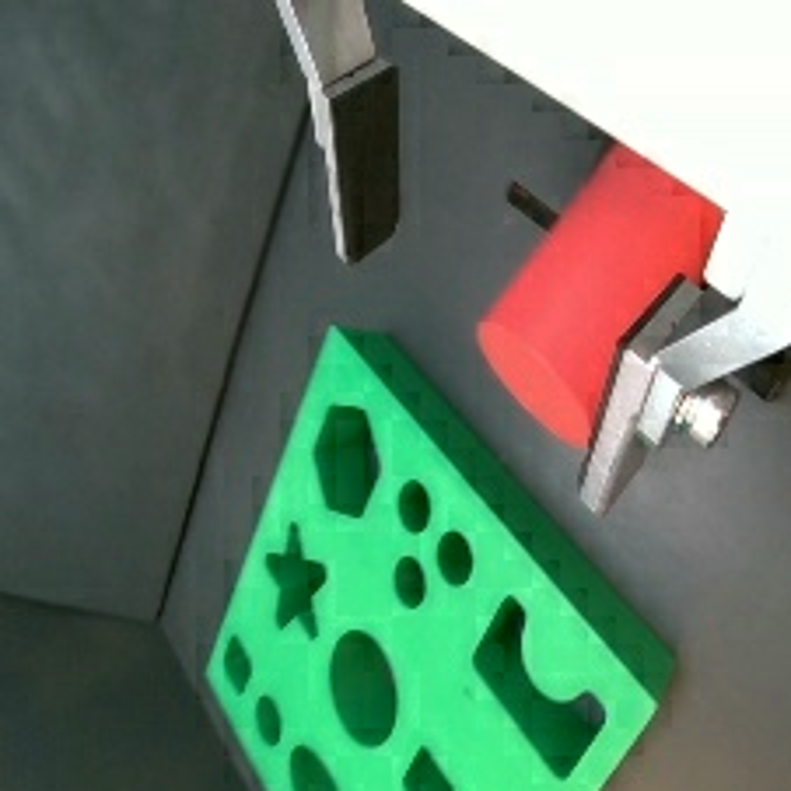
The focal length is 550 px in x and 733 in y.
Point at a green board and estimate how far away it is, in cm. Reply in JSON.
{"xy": [428, 687], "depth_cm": 29.6}
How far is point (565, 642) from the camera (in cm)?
25.4
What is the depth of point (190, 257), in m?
0.408
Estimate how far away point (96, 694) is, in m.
0.466
